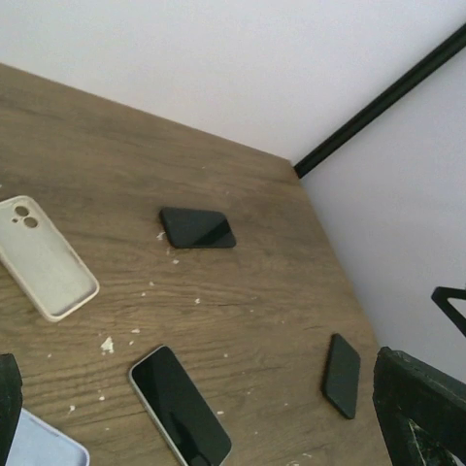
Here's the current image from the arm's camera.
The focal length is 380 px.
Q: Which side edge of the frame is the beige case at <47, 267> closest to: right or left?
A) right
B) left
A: B)
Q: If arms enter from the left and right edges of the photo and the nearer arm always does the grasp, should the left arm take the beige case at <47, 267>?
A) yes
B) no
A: A)
